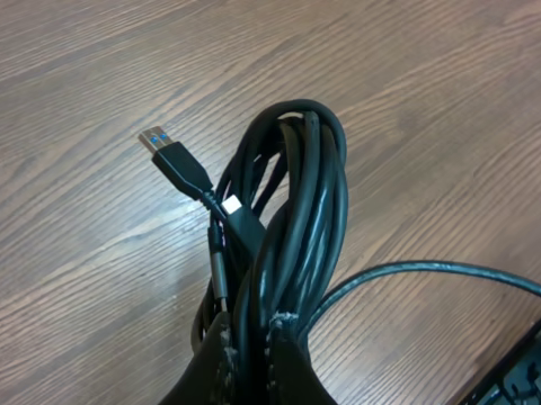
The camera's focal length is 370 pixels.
farther of point (523, 47) and point (6, 297) ... point (523, 47)
point (98, 214)-point (537, 228) closer to camera ... point (98, 214)
d(point (524, 226), point (414, 78)) ... 0.26 m
point (524, 226) depth ... 0.51 m
distance point (537, 228) to point (523, 47) ... 0.30 m
point (310, 50) camera distance ... 0.49 m
Euclidean point (6, 297)–point (98, 214) ... 0.11 m
